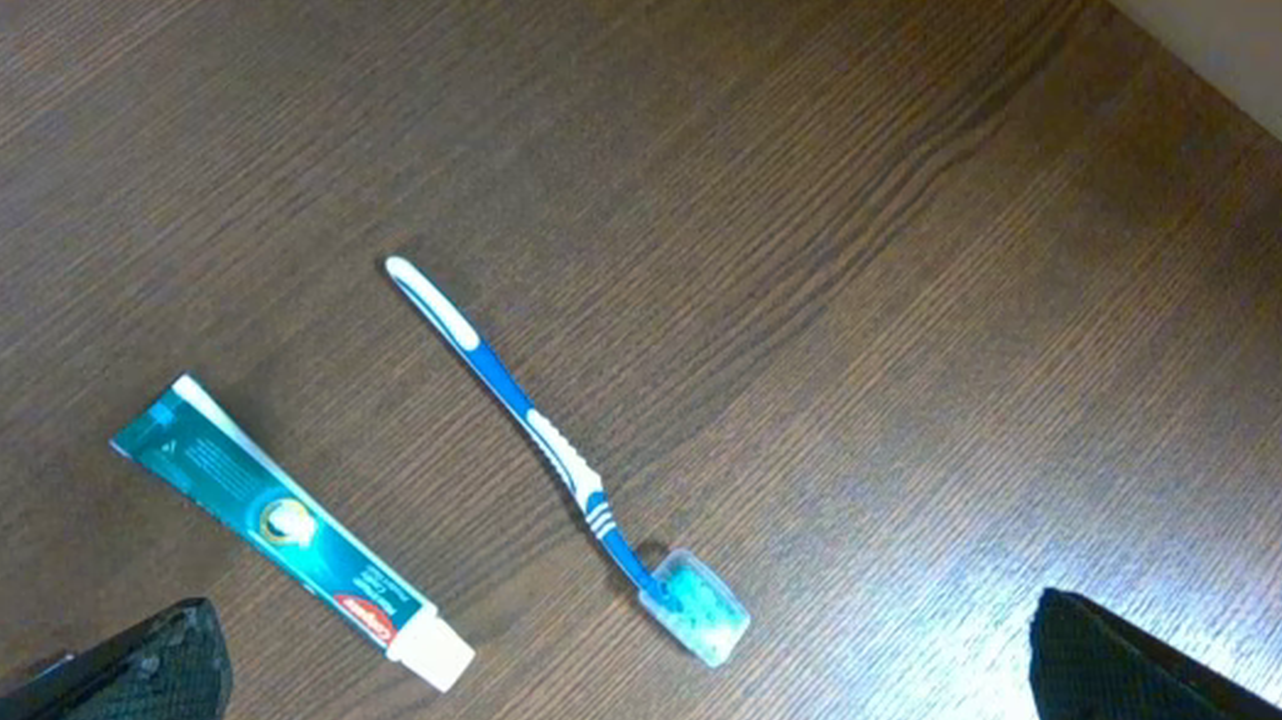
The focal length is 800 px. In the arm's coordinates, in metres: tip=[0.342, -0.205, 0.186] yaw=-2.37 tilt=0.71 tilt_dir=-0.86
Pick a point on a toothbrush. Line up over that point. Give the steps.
Toothbrush: pixel (687, 598)
Spot straight below the gripper: (574, 600)
Gap right in the picture ≈ 0.039 m
Gap up in the picture ≈ 0.001 m
Picture right, in the arm's axes = (cos(yaw), sin(yaw)) = (cos(-2.37), sin(-2.37)) = (-0.717, -0.697)
Picture up, in the arm's axes = (-sin(yaw), cos(yaw)) = (0.697, -0.717)
Move = gap right × picture right + gap up × picture up = 0.039 × (-0.717, -0.697) + 0.001 × (0.697, -0.717) = (-0.027, -0.028) m
Target = tip + move = (0.342, -0.205) + (-0.027, -0.028) = (0.315, -0.233) m
Distance to move = √((-0.027)² + (-0.028)²) = 0.039 m
Already lined up (within 0.02 m)? 0.039 ≥ 0.02, so no
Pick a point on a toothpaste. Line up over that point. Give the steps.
Toothpaste: pixel (185, 439)
Spot straight below the gripper: (574, 600)
Gap right in the picture ≈ -0.137 m
Gap up in the picture ≈ 0.053 m
Picture right, in the arm's axes = (cos(yaw), sin(yaw)) = (cos(-2.37), sin(-2.37)) = (-0.717, -0.697)
Picture up, in the arm's axes = (-sin(yaw), cos(yaw)) = (0.697, -0.717)
Move = gap right × picture right + gap up × picture up = -0.137 × (-0.717, -0.697) + 0.053 × (0.697, -0.717) = (0.135, 0.057) m
Target = tip + move = (0.342, -0.205) + (0.135, 0.057) = (0.477, -0.148) m
Distance to move = √(0.135² + 0.057²) = 0.147 m
Already lined up (within 0.02 m)? 0.147 ≥ 0.02, so no
